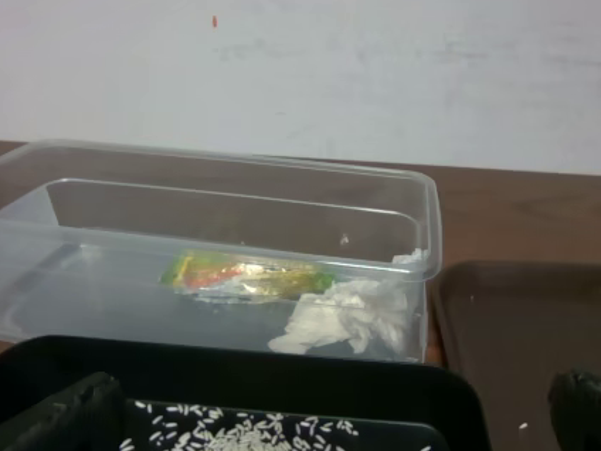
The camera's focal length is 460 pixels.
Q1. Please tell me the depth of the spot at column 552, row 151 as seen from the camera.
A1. 22.0 inches

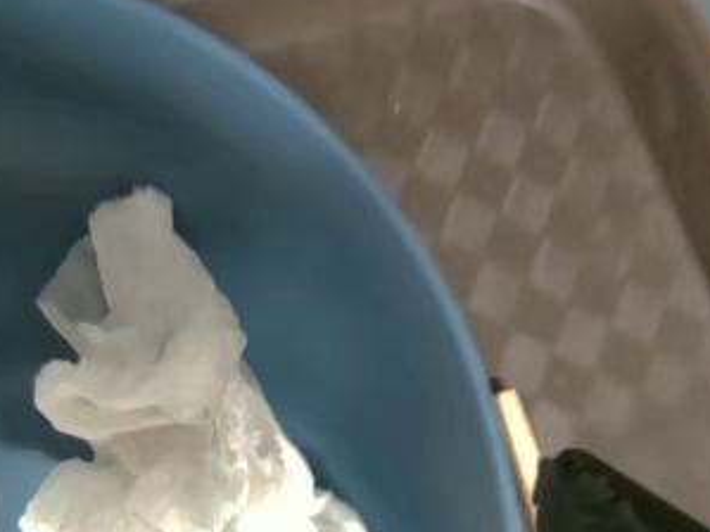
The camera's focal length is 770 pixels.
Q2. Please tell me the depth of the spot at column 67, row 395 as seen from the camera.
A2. 5.0 inches

